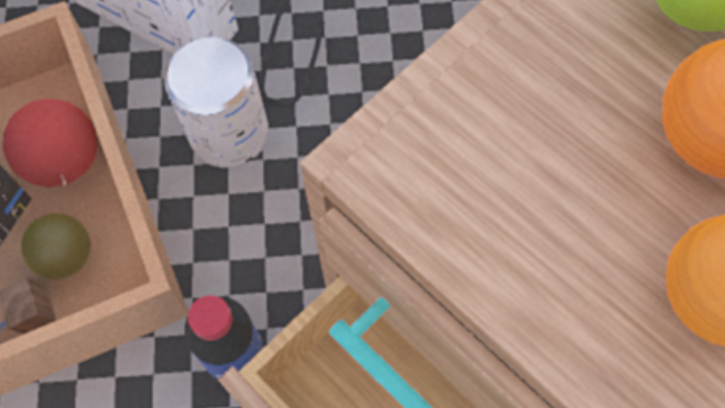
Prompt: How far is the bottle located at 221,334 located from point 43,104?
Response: A string stretched from the bottle located at 221,334 to point 43,104 would measure 27.5 cm.

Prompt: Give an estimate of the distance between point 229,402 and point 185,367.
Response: A straight line from point 229,402 to point 185,367 would be 4.9 cm long.

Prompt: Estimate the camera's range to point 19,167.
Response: In this image, the depth of point 19,167 is roughly 76.1 cm.

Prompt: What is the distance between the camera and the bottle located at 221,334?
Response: The depth of the bottle located at 221,334 is 64.7 cm.

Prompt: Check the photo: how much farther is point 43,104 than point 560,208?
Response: The offset in depth of point 43,104 relative to point 560,208 is 29.1 cm.

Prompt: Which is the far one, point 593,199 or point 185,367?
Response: Looking at point 593,199 and point 185,367, the one further back is point 185,367.

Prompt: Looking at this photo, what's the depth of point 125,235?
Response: In camera coordinates, point 125,235 has a depth of 79.5 cm.

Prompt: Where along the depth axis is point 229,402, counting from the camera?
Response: The depth of point 229,402 is 73.7 cm.

